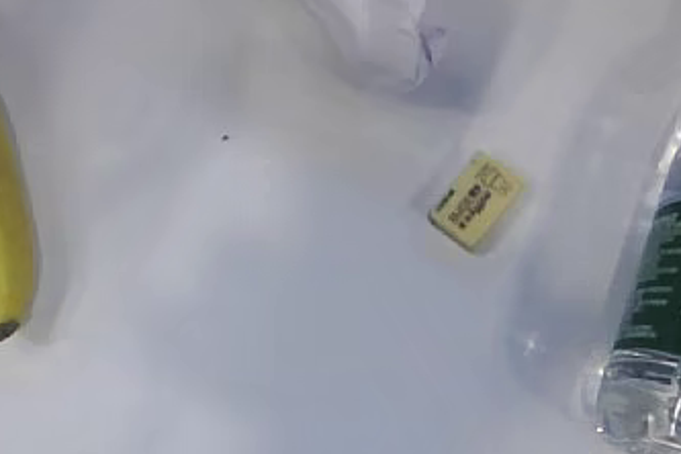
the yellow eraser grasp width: 0.8 inches.
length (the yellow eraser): 1.3 inches.
